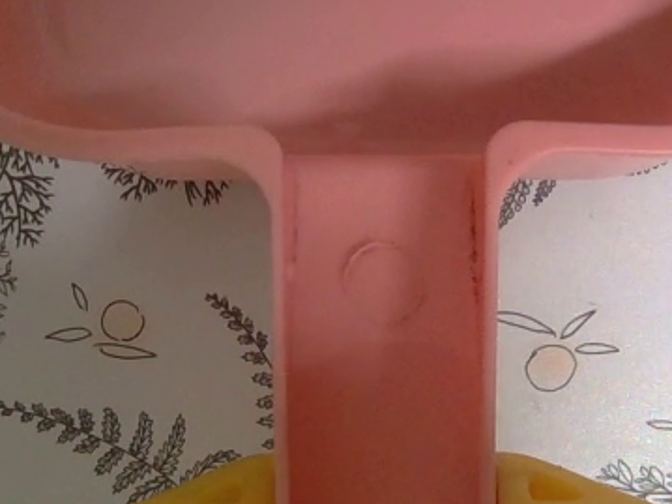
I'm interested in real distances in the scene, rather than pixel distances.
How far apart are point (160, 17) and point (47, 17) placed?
1.9cm

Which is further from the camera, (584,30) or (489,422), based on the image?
(584,30)

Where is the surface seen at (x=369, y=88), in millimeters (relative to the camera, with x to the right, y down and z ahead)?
(6, -27, 118)

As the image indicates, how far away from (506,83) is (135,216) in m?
0.07

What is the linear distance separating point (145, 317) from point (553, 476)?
7.5 cm

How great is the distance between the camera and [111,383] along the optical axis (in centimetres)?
12.8

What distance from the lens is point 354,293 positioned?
8.5 centimetres

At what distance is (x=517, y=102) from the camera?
115mm

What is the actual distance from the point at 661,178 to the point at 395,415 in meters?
0.07

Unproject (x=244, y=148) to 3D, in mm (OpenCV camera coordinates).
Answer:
(-11, -12, 85)

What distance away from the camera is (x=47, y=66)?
0.12m

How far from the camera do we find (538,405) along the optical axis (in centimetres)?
12.2

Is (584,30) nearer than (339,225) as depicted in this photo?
No

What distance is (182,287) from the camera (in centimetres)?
12.7

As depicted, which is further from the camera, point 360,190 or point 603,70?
point 603,70

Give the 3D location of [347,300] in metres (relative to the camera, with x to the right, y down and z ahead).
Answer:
(0.001, 0.006, 0.085)

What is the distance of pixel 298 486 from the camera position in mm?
81

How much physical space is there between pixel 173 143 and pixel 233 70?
0.04 m

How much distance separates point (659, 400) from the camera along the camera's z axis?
0.396 ft

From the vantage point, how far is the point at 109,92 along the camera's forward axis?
0.397ft

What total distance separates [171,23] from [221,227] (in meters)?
0.04
